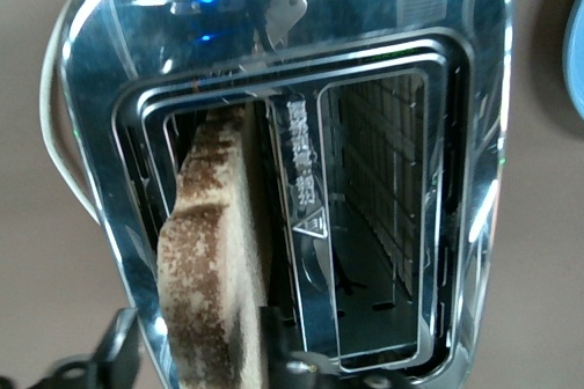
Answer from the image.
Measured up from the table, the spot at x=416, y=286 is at 17.5cm.
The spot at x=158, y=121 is 17.9cm above the table.
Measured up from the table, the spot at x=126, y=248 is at 18.0cm.
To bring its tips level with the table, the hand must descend 19.9cm.
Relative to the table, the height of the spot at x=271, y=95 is 18.0cm.
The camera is 32.0cm above the table.
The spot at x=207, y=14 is 18.0cm above the table.
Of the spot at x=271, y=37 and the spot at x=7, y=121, the spot at x=271, y=37 is higher.
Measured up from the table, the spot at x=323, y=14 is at 18.1cm.
